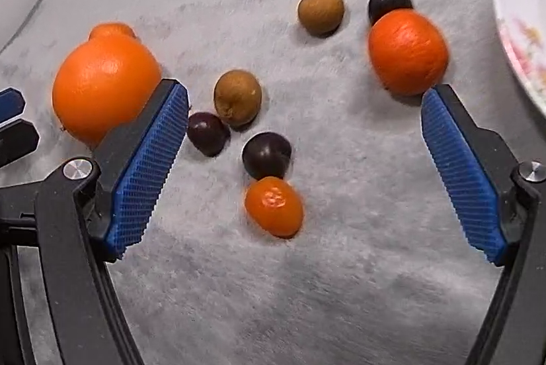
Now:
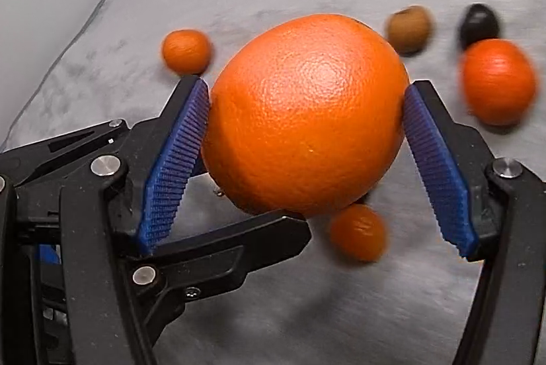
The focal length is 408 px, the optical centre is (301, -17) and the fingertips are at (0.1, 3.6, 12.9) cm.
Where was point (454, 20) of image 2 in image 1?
[366, 1]
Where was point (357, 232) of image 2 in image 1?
[268, 204]
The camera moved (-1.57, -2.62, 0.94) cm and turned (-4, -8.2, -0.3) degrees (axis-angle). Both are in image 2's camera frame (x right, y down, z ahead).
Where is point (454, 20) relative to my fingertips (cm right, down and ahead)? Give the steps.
In image 1: (366, 1)
Lens distortion: small
Without the rotation = (366, 1) rotated by (4, 8.2, 0.3) degrees = (428, -27)
Parallax in y = -27 − 20 = -47 px
Pixels from centre = -27 − (-17) = -10 px
Depth = (focal length × move down − pixels from centre × move ahead) ÷ parallax = (408 × (-2.62) − (-10) × 0.94) ÷ (-47) = (-1068.96 − (-9.4)) ÷ (-47) = -1059.56 ÷ (-47) = 22.5 cm
Right of the camera ≈ 8.9 cm
Down from the camera ≈ 2.2 cm
Offset = (right, down, depth) − fingertips = (8.9, 2.2, 22.5) − (0.1, 3.6, 12.9) = (8.8, -1.4, 9.6) cm
If I closed now, would that point be between the fingertips? no
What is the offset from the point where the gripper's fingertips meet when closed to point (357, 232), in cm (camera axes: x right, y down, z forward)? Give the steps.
In image 1: (268, 204)
Lens distortion: too large to triangulate
Depth ≈ 15.4 cm
Right of the camera ≈ 2.5 cm
Down from the camera ≈ 10.9 cm
Offset = (right, down, depth) − fingertips = (2.5, 10.9, 15.4) − (0.1, 3.6, 12.9) = (2.4, 7.3, 2.5) cm
If I closed now, would that point be between the fingertips? no
